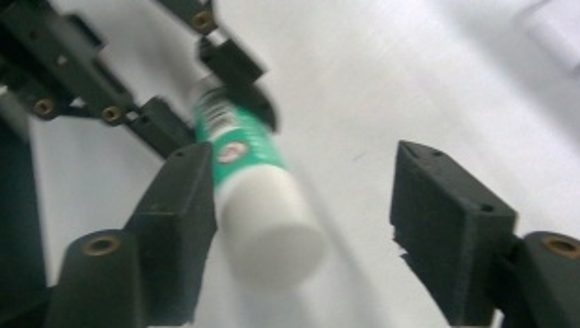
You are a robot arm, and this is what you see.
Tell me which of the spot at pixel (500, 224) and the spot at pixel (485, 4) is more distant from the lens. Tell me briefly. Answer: It would be the spot at pixel (485, 4).
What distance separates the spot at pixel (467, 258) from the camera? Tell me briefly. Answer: The camera is 3 in from the spot at pixel (467, 258).
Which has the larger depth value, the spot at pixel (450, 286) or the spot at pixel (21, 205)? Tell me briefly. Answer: I think the spot at pixel (21, 205).
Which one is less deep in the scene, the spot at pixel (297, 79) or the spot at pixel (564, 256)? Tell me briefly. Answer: The spot at pixel (564, 256) is nearer.
